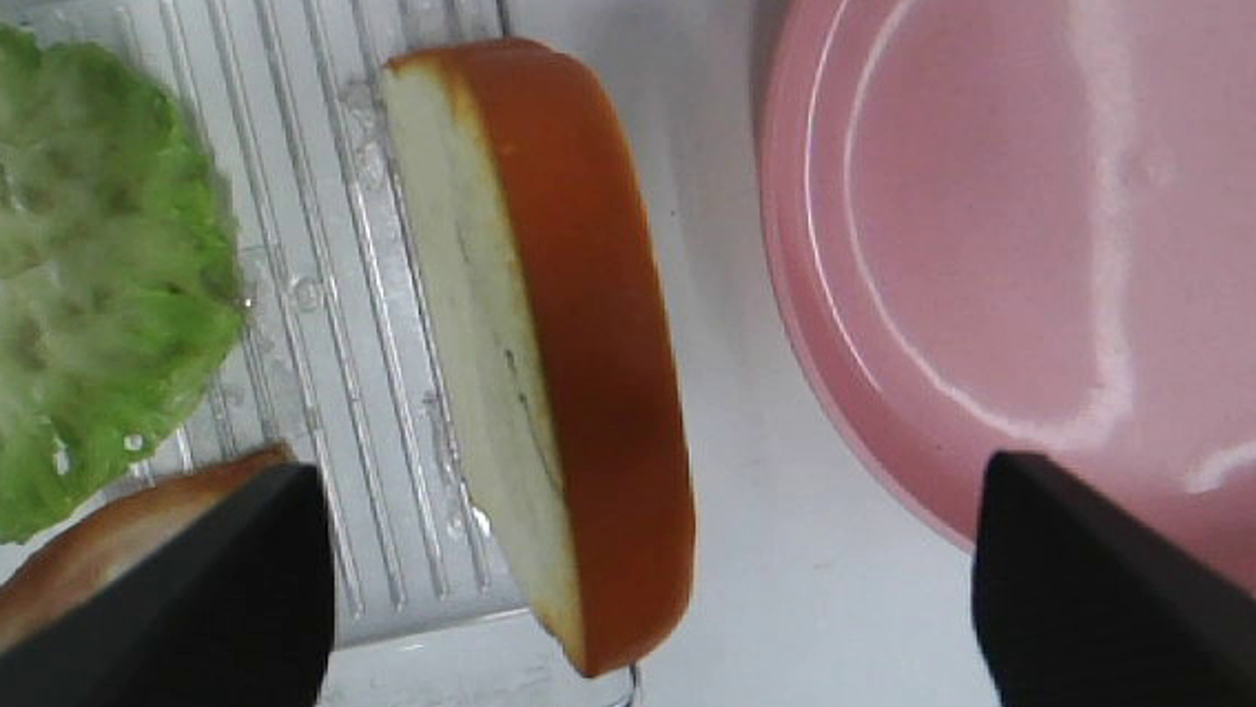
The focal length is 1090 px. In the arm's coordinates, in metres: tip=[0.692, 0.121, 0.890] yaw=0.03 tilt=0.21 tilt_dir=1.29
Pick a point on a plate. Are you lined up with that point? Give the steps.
Plate: at (1064, 125)
Where the gripper would land: (633, 457)
Gap right in the image ~ 0.115 m
Gap up in the image ~ 0.039 m
Image right, in the arm's axes = (cos(yaw), sin(yaw)) = (cos(0.03), sin(0.03)) = (1.000, 0.030)
Image up, in the arm's axes = (-sin(yaw), cos(yaw)) = (-0.030, 1.000)
Move = gap right * image right + gap up * image up = 0.115 * (1.000, 0.030) + 0.039 * (-0.030, 1.000) = (0.114, 0.042) m
New position = tip + move = (0.692, 0.121) + (0.114, 0.042) = (0.806, 0.163) m
Length of the move = sqrt(0.114**2 + 0.042**2) = 0.121 m
Lined up (within 0.02 m)? 0.121 >= 0.02, so no
